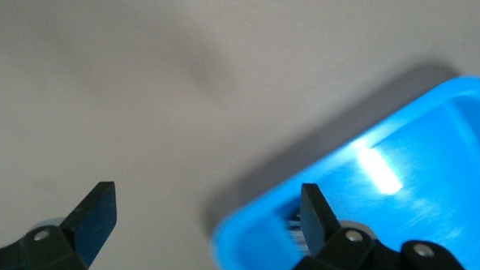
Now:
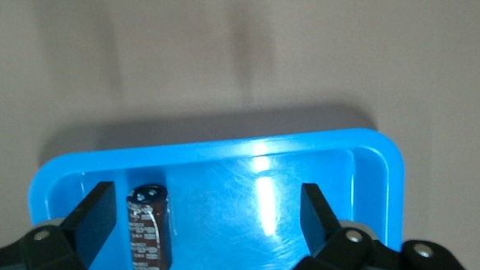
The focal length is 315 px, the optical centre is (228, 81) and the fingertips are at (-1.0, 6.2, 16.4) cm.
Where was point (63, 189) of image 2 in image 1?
[237, 248]
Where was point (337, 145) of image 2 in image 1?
[432, 106]
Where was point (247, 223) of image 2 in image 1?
[386, 200]
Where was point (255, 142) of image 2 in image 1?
[359, 139]
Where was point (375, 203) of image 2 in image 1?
out of view
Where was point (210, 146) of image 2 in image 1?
[327, 159]
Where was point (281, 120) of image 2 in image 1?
[370, 109]
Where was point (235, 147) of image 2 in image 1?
[345, 151]
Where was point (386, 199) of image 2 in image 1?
out of view
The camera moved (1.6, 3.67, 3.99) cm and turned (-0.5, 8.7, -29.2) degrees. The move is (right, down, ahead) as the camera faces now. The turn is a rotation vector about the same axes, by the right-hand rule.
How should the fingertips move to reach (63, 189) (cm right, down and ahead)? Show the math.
In image 1: (237, 248)
Lens distortion: small
Without the rotation = (237, 248) rotated by (0.5, -8.7, 29.2) degrees = (107, 220)
Disparity in x = 107 - 63 = 44 px
Pixels from centre = 107 - 228 = -121 px
Depth = (focal length * move right - pixels from centre * move ahead) / disparity = (315 * 1.6 - (-121) * 3.99) / 44 = (504 - (-482.79)) / 44 = 986.79 / 44 = 22.4 cm
Right of the camera = (x - centre x) * depth / focal length = (63 - 228) * 22.4 / 315 = -11.7 cm
Down from the camera = (y - centre y) * depth / focal length = (189 - 81) * 22.4 / 315 = 7.7 cm
From the fingertips = (right, down, depth) - fingertips = (-11.7, 7.7, 22.4) - (-1.0, 6.2, 16.4) = (-10.7, 1.5, 6.0) cm
Would closing now pinch that exact spot? no
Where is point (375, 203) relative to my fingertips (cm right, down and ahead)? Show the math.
In image 1: out of view, so can't triangulate
Depth by eye ~ 23.5 cm
Right of the camera ~ 11.1 cm
Down from the camera ~ 9.2 cm
From the fingertips = (right, down, depth) - fingertips = (11.1, 9.2, 23.5) - (-1.0, 6.2, 16.4) = (12.1, 3.0, 7.1) cm
Would closing now pinch that exact spot? no
